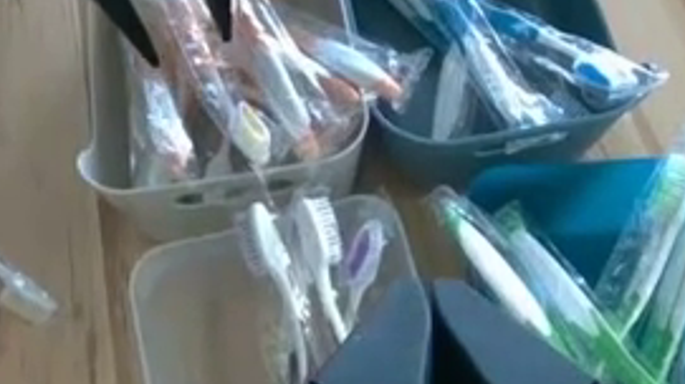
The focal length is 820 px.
the bins at <198, 157> camera range (cm)	38.5
spatial distance the surface at <595, 216> to the bins at <198, 157> (cm)	19.2
the surface at <681, 296>-the surface at <375, 157> closer to camera	surface at <681, 296>
distance from camera to the surface at <178, 127> (cm)	38.9
the surface at <595, 216> depth from viewpoint (cm)	39.4
the surface at <496, 142> observed depth (cm)	38.1
range the surface at <582, 59> to the surface at <681, 296> (cm)	12.5
